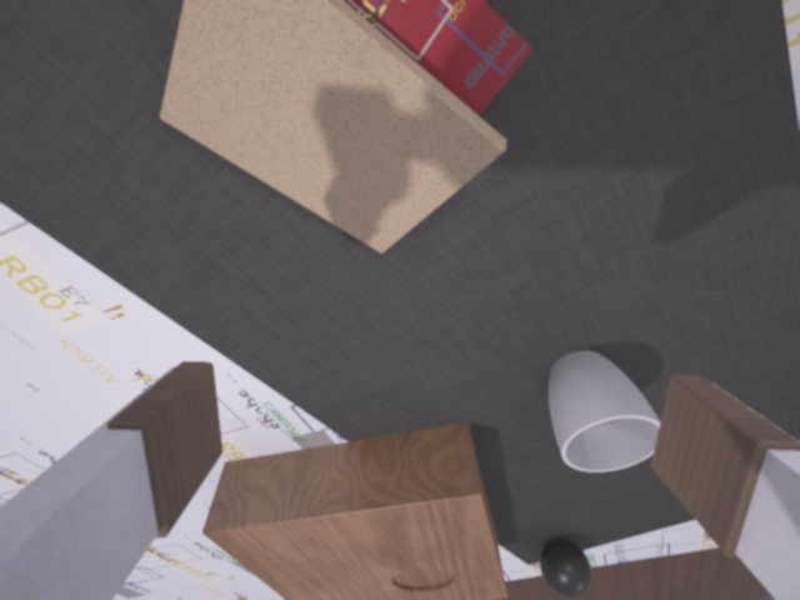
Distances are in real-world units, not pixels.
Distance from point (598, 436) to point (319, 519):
16.6 cm
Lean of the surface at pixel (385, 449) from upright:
0°
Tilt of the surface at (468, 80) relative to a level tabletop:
0°
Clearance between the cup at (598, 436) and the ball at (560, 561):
19.2 cm
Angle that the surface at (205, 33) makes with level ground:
21°
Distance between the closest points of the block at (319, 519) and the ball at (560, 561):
3.9 cm
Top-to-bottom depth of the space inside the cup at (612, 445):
4.3 cm
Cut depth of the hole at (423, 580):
0.4 cm
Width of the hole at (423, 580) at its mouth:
4.6 cm
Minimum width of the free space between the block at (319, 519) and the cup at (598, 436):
5.1 cm
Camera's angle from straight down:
39°
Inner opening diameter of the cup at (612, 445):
4.5 cm
